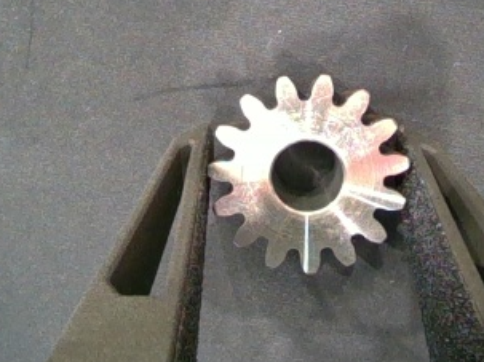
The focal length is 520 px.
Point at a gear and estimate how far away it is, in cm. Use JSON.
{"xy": [307, 169], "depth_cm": 12.7}
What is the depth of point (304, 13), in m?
0.130
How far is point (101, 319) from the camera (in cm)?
7.1
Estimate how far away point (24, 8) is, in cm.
13.2
